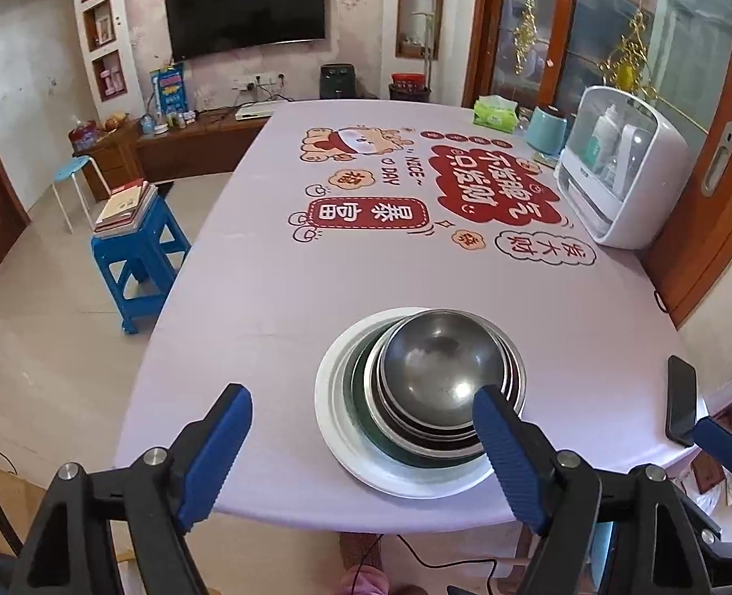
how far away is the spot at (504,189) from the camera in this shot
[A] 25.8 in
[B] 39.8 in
A
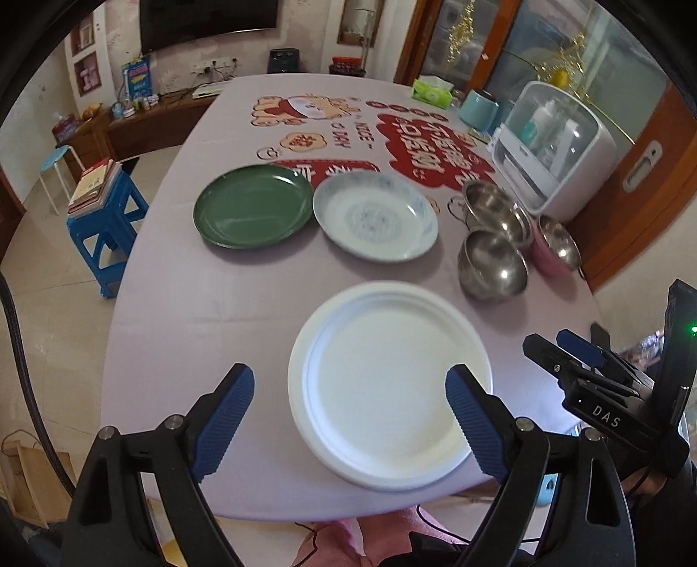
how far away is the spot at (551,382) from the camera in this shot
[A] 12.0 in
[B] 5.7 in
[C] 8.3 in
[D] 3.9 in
A
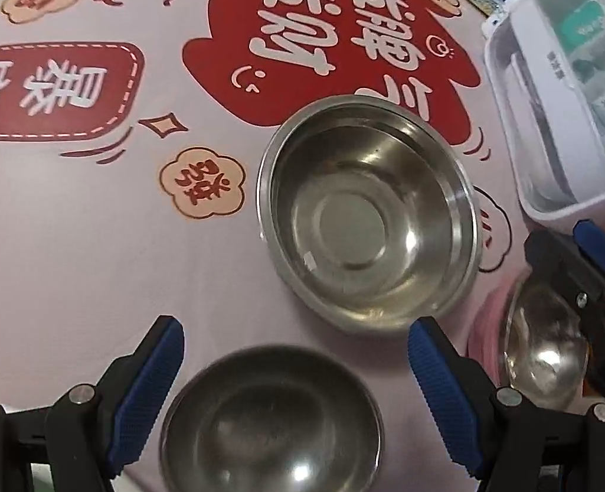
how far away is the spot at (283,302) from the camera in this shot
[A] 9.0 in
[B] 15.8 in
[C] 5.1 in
A
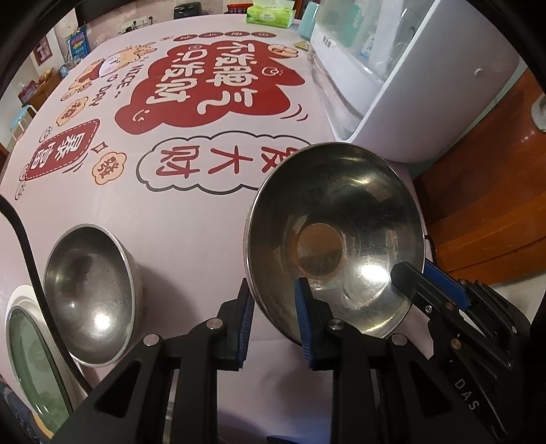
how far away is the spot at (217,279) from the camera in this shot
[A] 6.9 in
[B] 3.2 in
A
